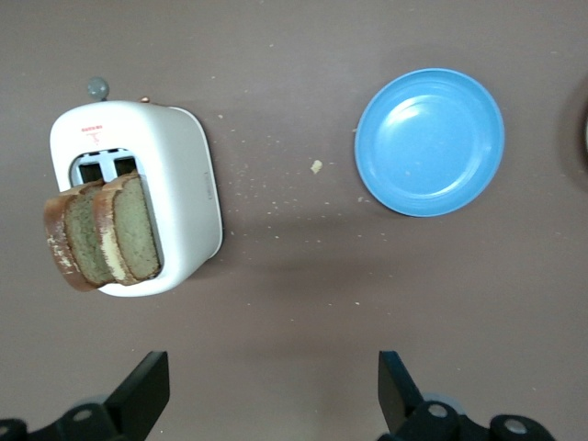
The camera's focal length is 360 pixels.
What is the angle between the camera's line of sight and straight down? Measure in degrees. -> 13 degrees
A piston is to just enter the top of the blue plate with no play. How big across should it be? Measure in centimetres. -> 19 cm
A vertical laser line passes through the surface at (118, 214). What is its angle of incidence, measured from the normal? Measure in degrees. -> 84 degrees
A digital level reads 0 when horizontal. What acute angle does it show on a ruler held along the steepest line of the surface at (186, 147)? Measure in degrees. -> 90 degrees
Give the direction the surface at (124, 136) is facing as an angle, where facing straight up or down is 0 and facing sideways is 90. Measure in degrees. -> 3 degrees
